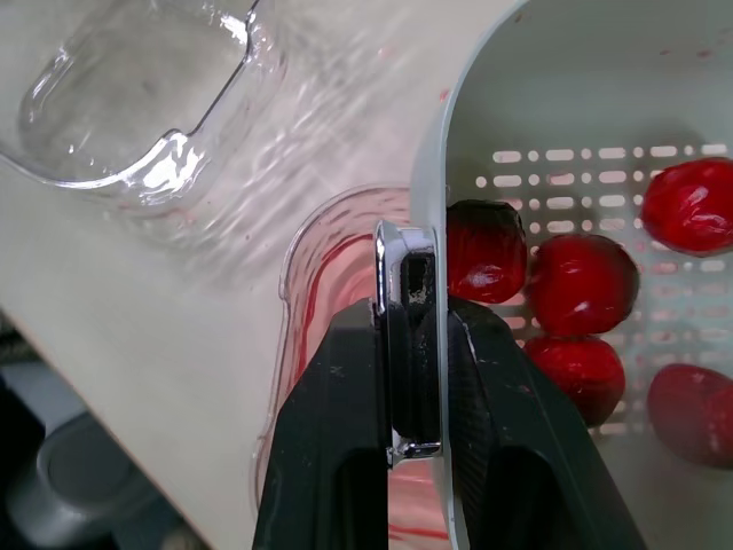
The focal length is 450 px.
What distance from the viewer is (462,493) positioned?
70mm

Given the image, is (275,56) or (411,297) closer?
(411,297)

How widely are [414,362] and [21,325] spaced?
0.249 m

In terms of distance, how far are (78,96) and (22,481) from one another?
278 mm

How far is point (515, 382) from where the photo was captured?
6.5 cm

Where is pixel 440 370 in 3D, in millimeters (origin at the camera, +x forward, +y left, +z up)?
(74, -12, -16)

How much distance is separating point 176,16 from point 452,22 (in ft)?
0.531

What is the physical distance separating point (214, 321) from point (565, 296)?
17.8 centimetres

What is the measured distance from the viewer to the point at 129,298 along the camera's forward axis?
0.238 metres

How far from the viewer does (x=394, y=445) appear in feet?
0.244

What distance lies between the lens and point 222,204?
24.1cm

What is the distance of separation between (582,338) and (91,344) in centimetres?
23.3

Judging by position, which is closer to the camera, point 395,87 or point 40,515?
point 395,87

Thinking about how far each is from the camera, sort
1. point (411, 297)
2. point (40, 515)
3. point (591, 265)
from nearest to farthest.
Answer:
point (411, 297) < point (591, 265) < point (40, 515)

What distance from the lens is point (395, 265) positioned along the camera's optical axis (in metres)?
0.080

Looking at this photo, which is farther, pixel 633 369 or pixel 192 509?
pixel 192 509

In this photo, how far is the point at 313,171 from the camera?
0.248 meters

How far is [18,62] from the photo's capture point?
25.6cm

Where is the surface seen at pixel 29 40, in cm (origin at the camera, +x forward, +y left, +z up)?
(25.8, 19.6, 13.6)

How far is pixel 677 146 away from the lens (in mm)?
132

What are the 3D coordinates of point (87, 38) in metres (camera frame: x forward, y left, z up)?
(0.259, 0.163, 0.139)

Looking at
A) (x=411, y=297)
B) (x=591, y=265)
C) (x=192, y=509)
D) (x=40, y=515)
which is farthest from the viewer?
(x=40, y=515)

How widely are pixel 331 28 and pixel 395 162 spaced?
89 millimetres
